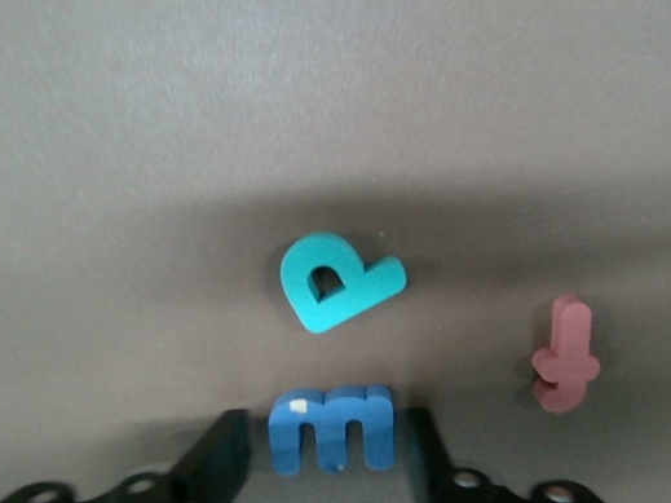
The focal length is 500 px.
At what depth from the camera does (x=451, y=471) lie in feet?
0.380

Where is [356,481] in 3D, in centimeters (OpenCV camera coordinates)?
(0.7, 7.3, 16.0)

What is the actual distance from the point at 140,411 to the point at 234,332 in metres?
0.039

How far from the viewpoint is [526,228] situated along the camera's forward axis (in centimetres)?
14.2

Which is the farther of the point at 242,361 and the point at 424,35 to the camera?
the point at 242,361

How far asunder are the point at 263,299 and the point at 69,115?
0.073 meters

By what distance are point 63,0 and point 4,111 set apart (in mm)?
34

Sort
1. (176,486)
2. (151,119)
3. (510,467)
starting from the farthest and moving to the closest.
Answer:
(510,467) → (151,119) → (176,486)

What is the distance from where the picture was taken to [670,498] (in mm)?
159

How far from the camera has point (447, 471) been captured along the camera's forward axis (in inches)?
4.62

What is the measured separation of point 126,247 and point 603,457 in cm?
16.0

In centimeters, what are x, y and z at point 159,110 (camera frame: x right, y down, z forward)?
(-4.8, -3.8, 13.7)

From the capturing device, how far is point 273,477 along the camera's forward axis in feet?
0.524

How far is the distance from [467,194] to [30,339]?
13.4cm

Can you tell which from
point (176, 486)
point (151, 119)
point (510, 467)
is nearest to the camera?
point (176, 486)

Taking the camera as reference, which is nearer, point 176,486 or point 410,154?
point 176,486

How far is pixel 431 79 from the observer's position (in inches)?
5.26

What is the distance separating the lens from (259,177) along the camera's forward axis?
0.140 meters

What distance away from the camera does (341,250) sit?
13.6 cm

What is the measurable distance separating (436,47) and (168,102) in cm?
7.4

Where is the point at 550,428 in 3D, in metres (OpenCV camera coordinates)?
(0.067, 0.056, 0.155)

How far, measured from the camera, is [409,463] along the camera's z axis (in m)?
0.154

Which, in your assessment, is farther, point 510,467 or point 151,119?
point 510,467
